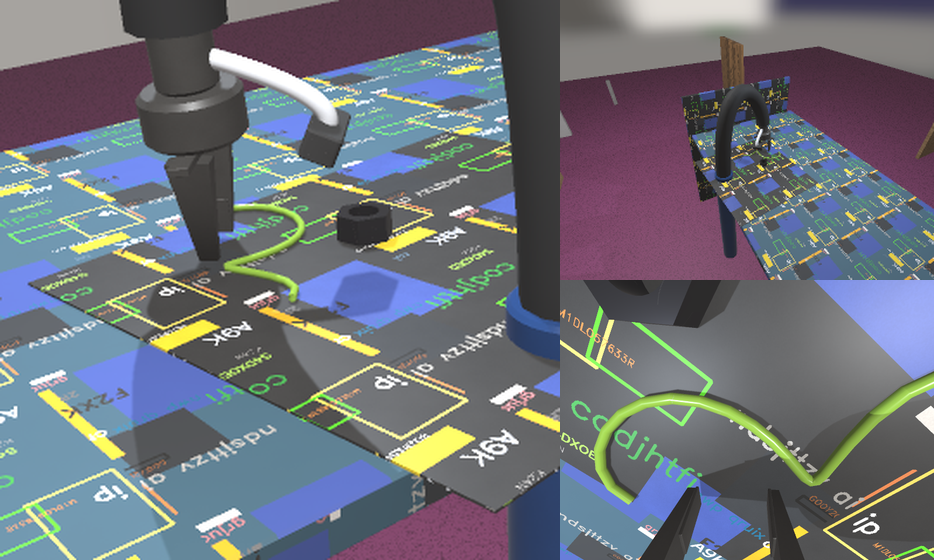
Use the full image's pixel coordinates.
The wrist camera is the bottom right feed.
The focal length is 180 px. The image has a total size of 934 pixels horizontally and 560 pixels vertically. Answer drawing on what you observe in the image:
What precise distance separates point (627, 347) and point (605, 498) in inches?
4.72

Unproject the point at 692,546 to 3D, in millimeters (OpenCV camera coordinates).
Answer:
(-44, 103, 146)

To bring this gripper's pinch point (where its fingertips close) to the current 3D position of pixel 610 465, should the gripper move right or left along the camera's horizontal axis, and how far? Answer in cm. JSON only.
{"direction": "left", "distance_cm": 8.2}

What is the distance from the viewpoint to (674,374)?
0.278 feet

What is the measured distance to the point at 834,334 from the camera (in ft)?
0.23

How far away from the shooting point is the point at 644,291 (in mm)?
69

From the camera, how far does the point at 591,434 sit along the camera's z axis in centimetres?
10.8

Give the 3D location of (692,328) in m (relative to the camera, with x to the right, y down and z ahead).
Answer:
(-0.023, -0.038, 0.075)

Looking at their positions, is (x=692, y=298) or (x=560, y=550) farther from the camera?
(x=560, y=550)

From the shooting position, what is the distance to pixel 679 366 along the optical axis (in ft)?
0.27

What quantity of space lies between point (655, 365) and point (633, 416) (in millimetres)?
34

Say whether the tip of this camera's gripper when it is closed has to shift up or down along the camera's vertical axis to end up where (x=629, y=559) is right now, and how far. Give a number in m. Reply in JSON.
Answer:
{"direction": "down", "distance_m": 0.087}

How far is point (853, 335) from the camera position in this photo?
0.07 meters

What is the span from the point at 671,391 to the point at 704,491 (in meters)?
0.07

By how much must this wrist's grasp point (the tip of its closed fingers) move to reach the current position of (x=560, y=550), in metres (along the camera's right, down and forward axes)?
(-0.184, 0.089, 0.077)

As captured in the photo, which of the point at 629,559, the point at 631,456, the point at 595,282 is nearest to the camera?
the point at 595,282

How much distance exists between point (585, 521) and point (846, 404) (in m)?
0.22

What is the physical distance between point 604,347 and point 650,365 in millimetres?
23

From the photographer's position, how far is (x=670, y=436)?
0.330ft

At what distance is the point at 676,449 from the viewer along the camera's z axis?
10.4 cm

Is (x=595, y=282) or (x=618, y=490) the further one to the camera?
(x=618, y=490)

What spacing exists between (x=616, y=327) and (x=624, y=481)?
0.10 m

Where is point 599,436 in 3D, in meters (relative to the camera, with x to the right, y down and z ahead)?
(-0.083, 0.009, 0.101)

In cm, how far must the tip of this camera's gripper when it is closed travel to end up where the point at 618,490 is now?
8.0

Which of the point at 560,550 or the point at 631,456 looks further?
the point at 560,550

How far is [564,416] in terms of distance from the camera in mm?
106

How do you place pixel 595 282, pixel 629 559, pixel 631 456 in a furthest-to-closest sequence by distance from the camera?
pixel 629 559 → pixel 631 456 → pixel 595 282
